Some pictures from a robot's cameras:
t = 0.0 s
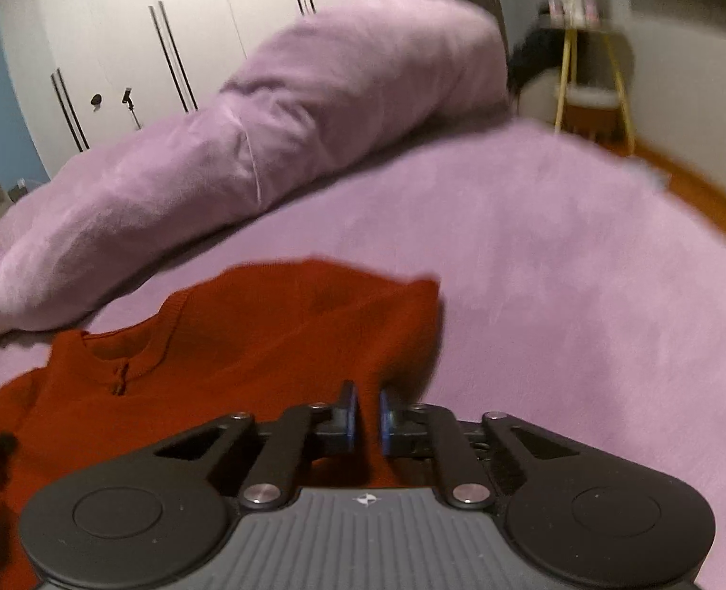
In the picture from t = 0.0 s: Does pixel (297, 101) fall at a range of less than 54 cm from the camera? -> yes
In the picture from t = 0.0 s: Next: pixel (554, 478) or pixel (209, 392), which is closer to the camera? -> That's pixel (554, 478).
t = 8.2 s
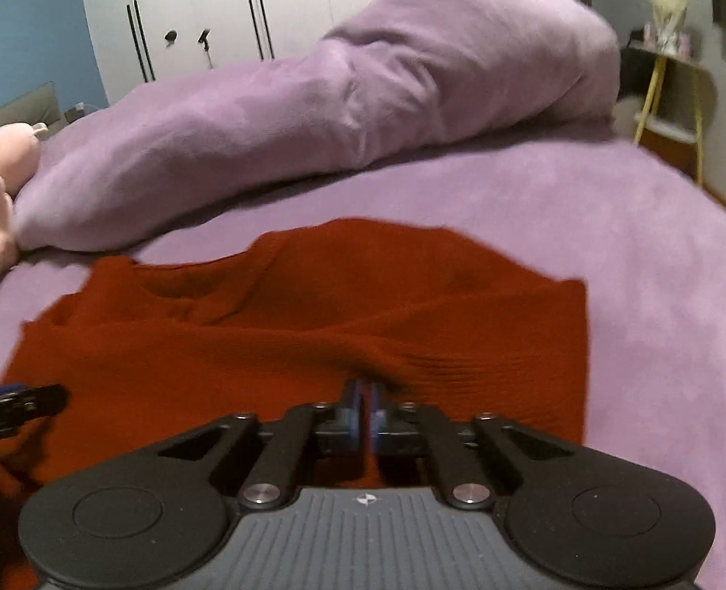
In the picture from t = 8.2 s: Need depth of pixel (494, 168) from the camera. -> Close to 31.6 cm.
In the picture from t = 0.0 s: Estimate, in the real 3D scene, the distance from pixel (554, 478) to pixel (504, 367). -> It's about 11.7 cm.
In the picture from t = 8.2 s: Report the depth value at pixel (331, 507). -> Roughly 5.2 cm from the viewpoint.
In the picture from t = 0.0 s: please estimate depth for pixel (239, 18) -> I'd say 139.7 cm.
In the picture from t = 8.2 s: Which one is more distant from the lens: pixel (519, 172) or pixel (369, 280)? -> Farther: pixel (519, 172)
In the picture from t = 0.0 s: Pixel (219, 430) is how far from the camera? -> Estimated at 8.0 cm.
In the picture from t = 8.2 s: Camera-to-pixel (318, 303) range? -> Roughly 19.7 cm from the viewpoint.
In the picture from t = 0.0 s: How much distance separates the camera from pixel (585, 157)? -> Around 31.9 cm.
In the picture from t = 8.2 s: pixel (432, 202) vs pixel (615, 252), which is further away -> It's pixel (432, 202).
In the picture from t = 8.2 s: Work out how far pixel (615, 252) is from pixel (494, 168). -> Close to 15.7 cm.
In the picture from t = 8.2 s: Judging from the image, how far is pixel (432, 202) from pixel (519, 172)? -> Estimated: 10.3 cm.
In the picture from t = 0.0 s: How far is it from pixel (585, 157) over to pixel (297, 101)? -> Somewhere around 33.2 cm.
